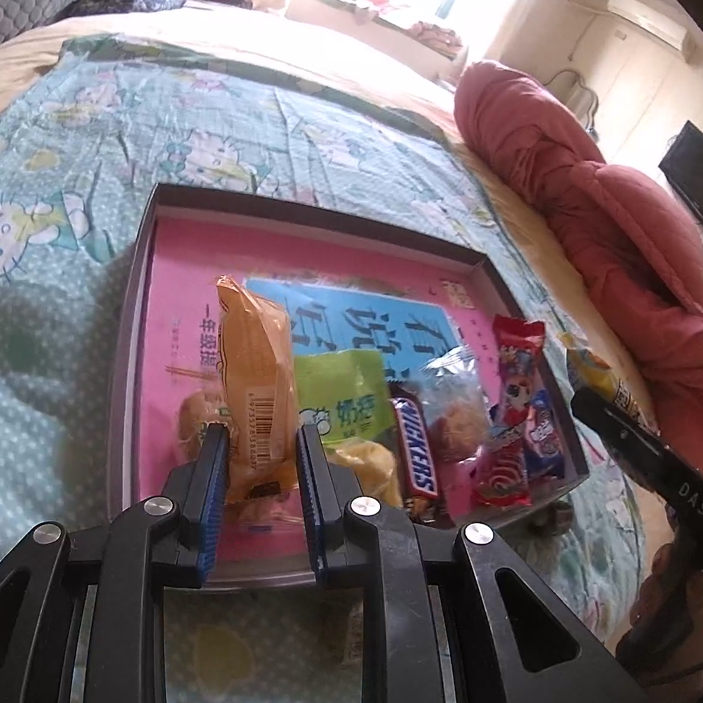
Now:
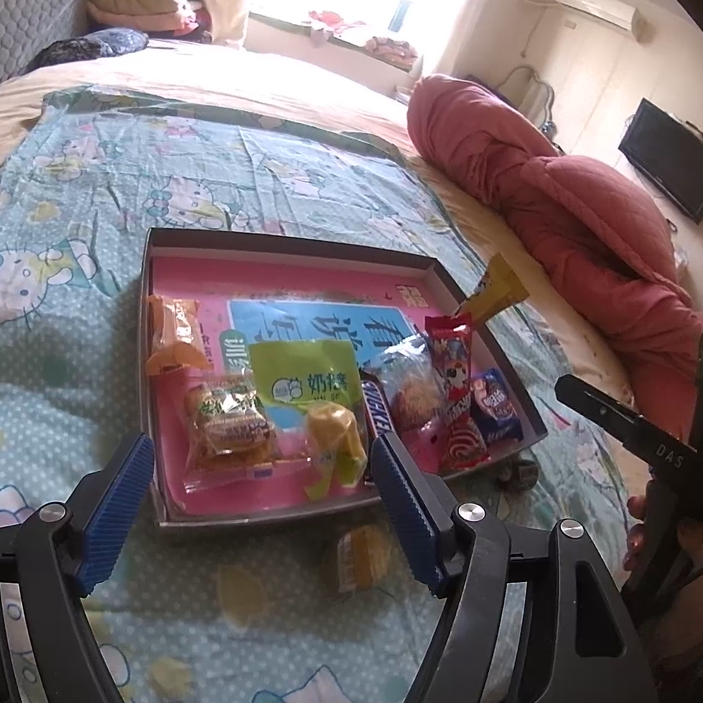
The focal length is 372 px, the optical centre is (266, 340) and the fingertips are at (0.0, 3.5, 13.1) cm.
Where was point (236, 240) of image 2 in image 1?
[260, 206]
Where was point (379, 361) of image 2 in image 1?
[420, 374]
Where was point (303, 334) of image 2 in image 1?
[332, 328]
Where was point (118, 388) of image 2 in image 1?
[95, 380]
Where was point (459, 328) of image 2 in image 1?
[531, 337]
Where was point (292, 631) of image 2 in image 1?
[279, 697]
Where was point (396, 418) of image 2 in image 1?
[435, 450]
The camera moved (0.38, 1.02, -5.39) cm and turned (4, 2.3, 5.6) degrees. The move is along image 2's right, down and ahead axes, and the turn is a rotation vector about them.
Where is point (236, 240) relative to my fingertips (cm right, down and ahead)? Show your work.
In image 1: (260, 206)
Lens distortion: small
With the camera's turn undone = (260, 206) rotated by (-4, -2.3, -5.6) degrees = (234, 236)
Shift in y = 236 - 240 = -4 px, too small to triangulate
Depth by eye ~ 30.6 cm
Right of the camera ~ -2.6 cm
Down from the camera ~ -8.5 cm
From the fingertips = (right, down, depth) - fingertips = (-2.6, -8.5, 30.6) - (0.0, 3.5, 13.1) = (-2.6, -12.0, 17.5) cm
Is that point where the fingertips would close? no
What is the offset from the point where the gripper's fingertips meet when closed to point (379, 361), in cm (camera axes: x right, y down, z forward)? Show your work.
In image 1: (420, 374)
Lens distortion: too large to triangulate
Depth by eye ~ 24.9 cm
Right of the camera ~ 7.8 cm
Down from the camera ~ 1.4 cm
From the fingertips = (right, down, depth) - fingertips = (7.8, 1.4, 24.9) - (0.0, 3.5, 13.1) = (7.8, -2.1, 11.8) cm
Is that point where the fingertips would close? no
